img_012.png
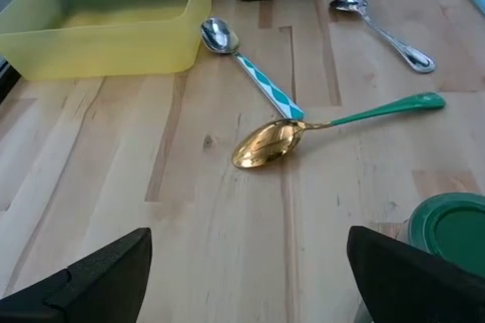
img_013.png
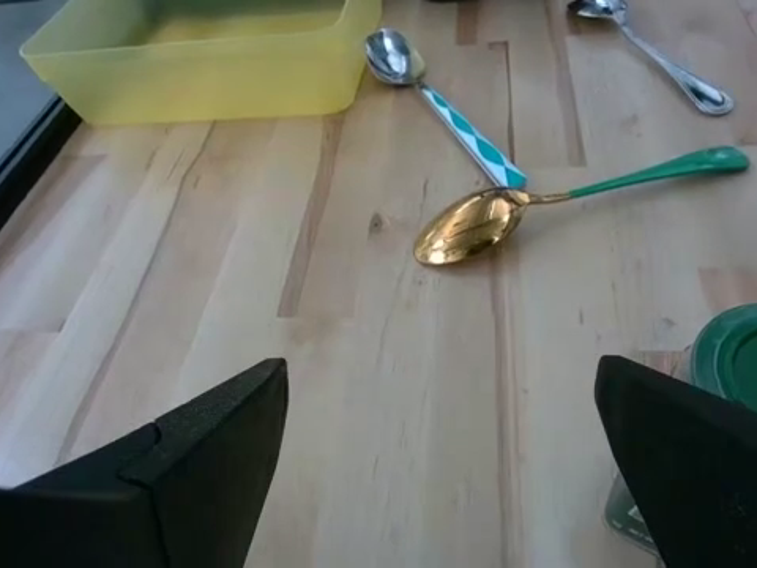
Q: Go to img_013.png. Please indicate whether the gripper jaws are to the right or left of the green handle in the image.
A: left
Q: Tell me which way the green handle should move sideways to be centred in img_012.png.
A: left
